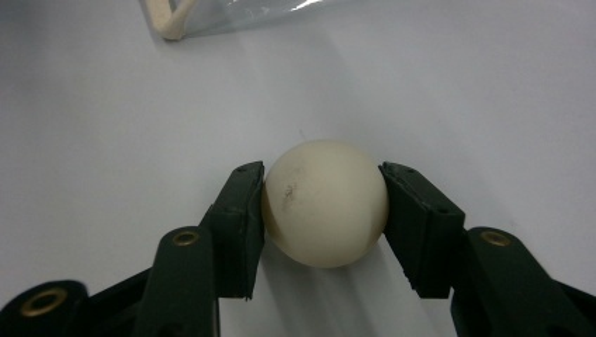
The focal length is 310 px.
how wide the cream-white ball at (324, 204) is (inches)?
Answer: Somewhere near 1.2 inches.
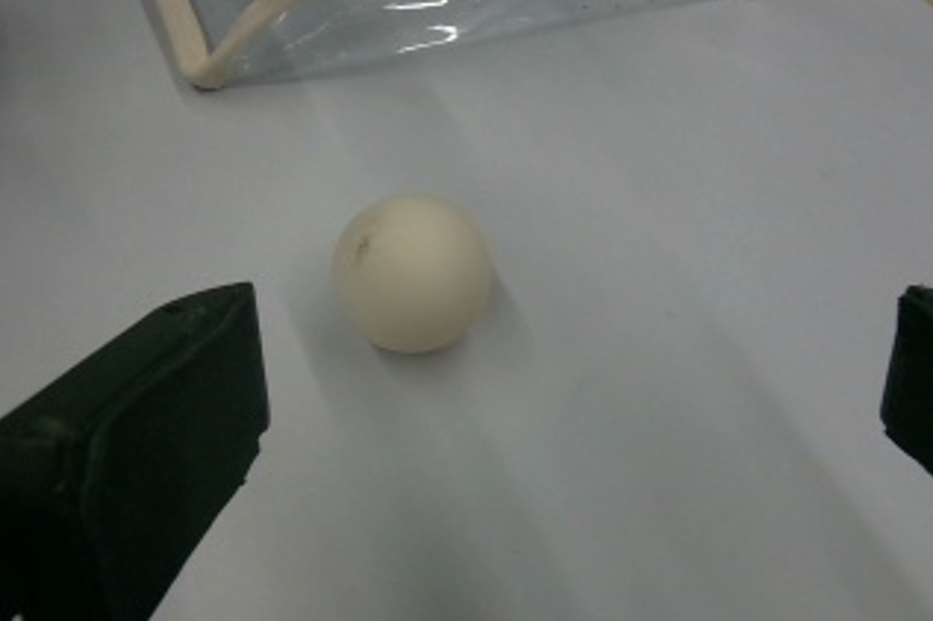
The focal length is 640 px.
how wide the ball at (413, 272) is (inches)?
Answer: Somewhere near 1.5 inches.
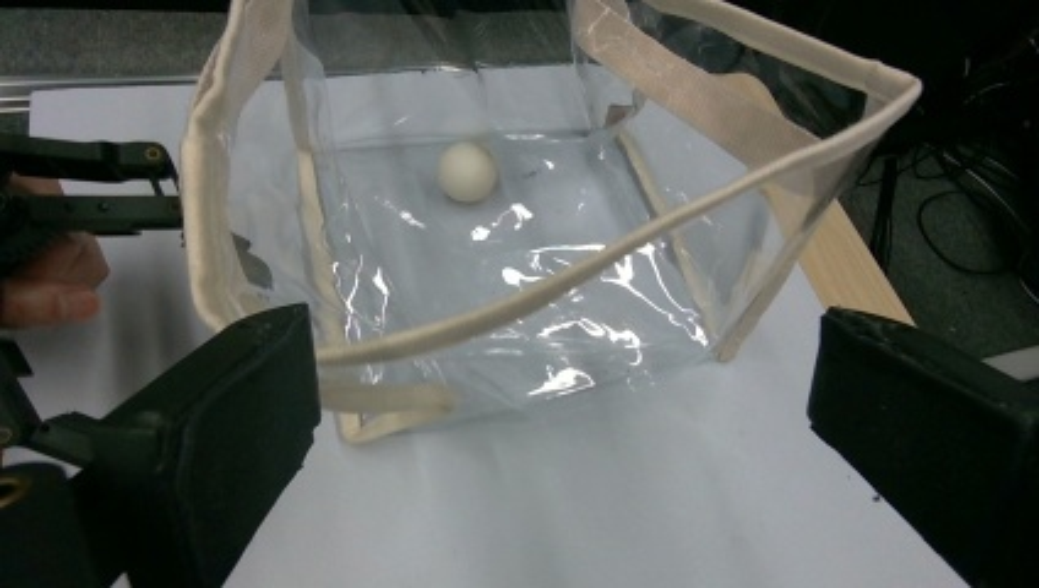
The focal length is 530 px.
how wide the small white ball at (469, 172) is (inches)?
Answer: Somewhere near 1.6 inches.
